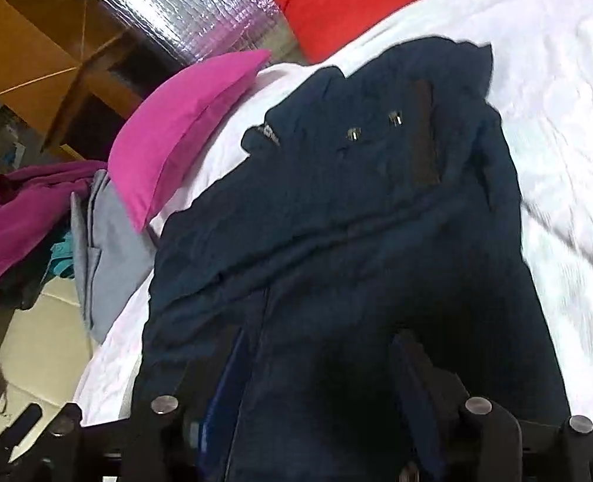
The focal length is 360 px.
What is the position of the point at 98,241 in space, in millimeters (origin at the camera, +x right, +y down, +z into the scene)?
(-460, 2, 759)

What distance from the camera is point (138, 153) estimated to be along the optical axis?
607mm

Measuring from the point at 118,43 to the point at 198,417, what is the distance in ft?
3.800

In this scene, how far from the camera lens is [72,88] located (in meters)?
0.838

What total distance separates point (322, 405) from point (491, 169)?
18.0cm

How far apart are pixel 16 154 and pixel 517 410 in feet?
15.388

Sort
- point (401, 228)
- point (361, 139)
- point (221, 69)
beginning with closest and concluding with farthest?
point (401, 228)
point (361, 139)
point (221, 69)

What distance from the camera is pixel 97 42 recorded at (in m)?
0.855

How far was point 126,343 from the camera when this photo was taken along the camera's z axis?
22.37 inches

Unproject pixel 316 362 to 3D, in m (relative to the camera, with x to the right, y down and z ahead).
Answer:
(0.012, 0.079, 0.229)

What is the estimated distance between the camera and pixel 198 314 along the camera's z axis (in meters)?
0.380

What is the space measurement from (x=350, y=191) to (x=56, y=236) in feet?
2.600

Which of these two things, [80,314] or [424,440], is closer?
[424,440]

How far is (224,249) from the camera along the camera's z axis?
1.160ft

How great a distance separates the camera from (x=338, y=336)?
0.230 m

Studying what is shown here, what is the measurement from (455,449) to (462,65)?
0.309m

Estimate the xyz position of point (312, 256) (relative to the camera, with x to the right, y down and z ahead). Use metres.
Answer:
(0.013, 0.012, 0.291)

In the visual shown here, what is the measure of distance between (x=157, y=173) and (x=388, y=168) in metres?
0.460

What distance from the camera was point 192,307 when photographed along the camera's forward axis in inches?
15.14

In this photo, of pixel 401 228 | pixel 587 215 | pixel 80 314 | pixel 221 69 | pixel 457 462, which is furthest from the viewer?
pixel 80 314

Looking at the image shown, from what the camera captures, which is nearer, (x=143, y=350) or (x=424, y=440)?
(x=424, y=440)

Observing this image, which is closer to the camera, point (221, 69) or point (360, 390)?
point (360, 390)

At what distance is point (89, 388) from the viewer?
0.600 meters
